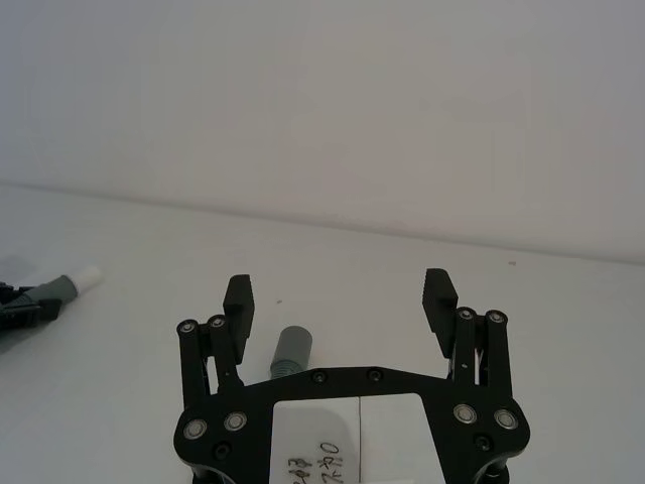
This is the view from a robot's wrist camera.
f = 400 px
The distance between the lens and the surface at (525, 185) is 47 centimeters.
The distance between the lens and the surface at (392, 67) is 43 centimeters.
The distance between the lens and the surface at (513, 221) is 50 centimeters.
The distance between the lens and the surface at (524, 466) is 27 centimeters.
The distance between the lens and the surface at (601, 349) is 37 centimeters.
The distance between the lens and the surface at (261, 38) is 43 centimeters.
